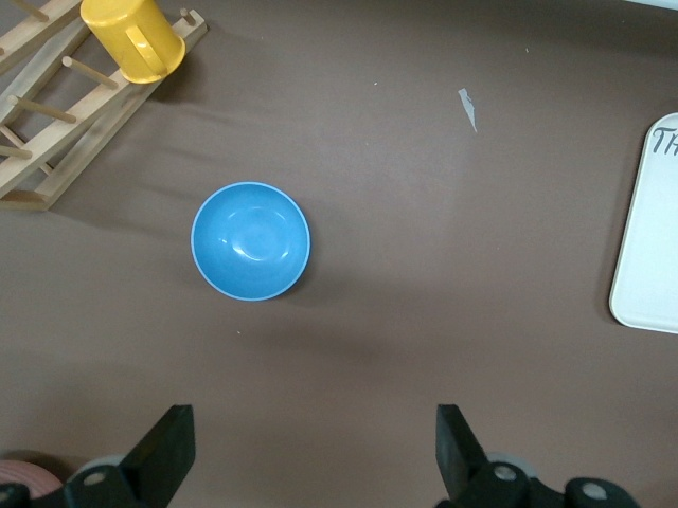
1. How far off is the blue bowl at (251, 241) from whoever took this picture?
503mm or so.
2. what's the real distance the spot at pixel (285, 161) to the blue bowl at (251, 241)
About 107mm.
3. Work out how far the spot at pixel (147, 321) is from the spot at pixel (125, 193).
~166mm
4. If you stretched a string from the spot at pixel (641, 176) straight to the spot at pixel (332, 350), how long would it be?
It's about 438mm.
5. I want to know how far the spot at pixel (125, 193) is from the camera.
Roughly 511mm from the viewpoint.
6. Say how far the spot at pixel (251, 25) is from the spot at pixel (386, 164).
Close to 231mm.
